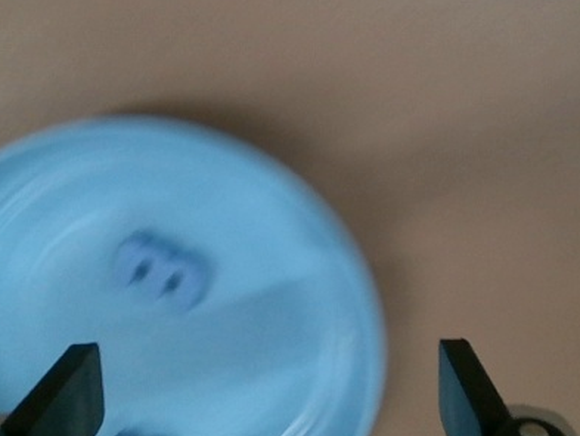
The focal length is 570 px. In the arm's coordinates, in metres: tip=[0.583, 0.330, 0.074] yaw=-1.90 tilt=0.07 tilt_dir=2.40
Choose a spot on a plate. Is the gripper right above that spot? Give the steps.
Plate: pixel (245, 358)
Where the gripper would land: (285, 268)
Gap right in the picture: about -0.016 m
Gap up in the picture: about -0.038 m
Picture right, in the arm's axes = (cos(yaw), sin(yaw)) = (cos(-1.90), sin(-1.90)) = (-0.323, -0.946)
Picture up, in the arm's axes = (-sin(yaw), cos(yaw)) = (0.946, -0.323)
Move = gap right * picture right + gap up * picture up = -0.016 * (-0.323, -0.946) + (-0.038) * (0.946, -0.323) = (-0.031, 0.027) m
Target = tip + move = (0.583, 0.330) + (-0.031, 0.027) = (0.552, 0.357) m
Distance to move = sqrt((-0.031)^2 + 0.027^2) = 0.041 m
Lined up (within 0.02 m)? 0.041 >= 0.02, so no
